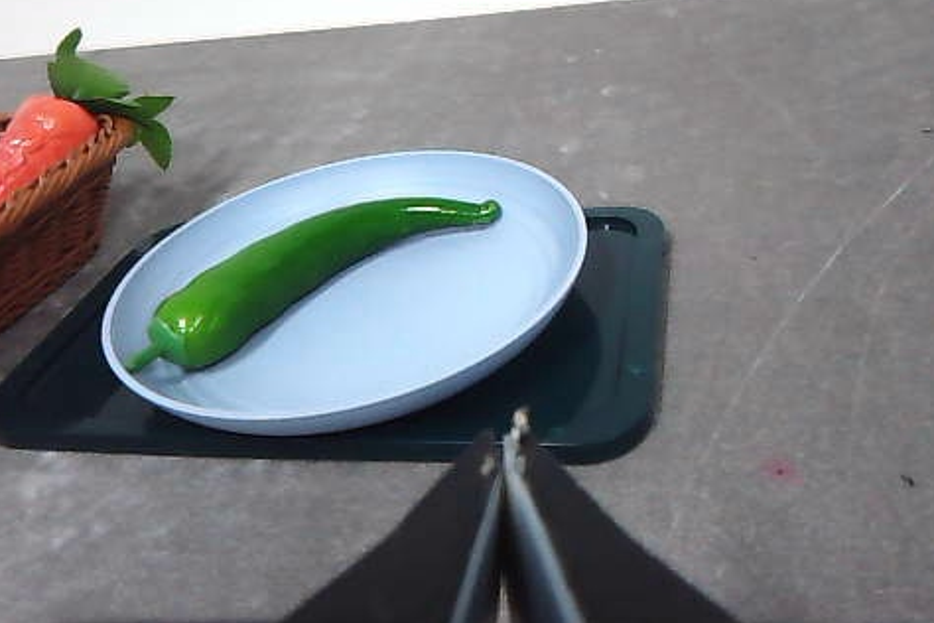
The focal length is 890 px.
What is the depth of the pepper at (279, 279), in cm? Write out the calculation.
Physical size ≈ 14.9 cm
Edges: (138, 351), (441, 198)
Size in the image = √((441 − 138)² + (351 − 198)²) = 339 px
Distance = focal length × physical size / size in the image = 890 × 14.9 / 339 = 39.1 cm
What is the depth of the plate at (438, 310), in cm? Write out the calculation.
Physical size ≈ 18.9 cm
Edges: (108, 363), (586, 226)
Size in the image = √((586 − 108)² + (363 − 226)²) = 497 px
Distance = focal length × physical size / size in the image = 890 × 18.9 / 497 = 33.8 cm
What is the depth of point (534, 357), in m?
0.341
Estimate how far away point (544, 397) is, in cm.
32.0
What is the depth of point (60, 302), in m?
0.435
